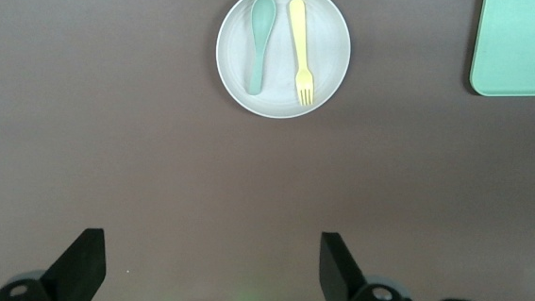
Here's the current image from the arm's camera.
<question>How far ahead along the tool axis is the fork @ (296, 8) from the TCP? (in cm) A rough figure will do.</question>
<answer>39 centimeters.</answer>
<question>distance left right from fingers to the muted green plastic spoon @ (263, 8)? (in cm) A rough figure will do.</question>
<answer>Right by 5 centimeters.</answer>
<question>Lateral offset, tool tip to the fork @ (296, 8)? (in cm) A rough figure will do.</question>
<answer>Right by 10 centimeters.</answer>
<question>What's the distance to the muted green plastic spoon @ (263, 8) from the camera position? (in cm) A rough figure will do.</question>
<answer>53 centimeters.</answer>
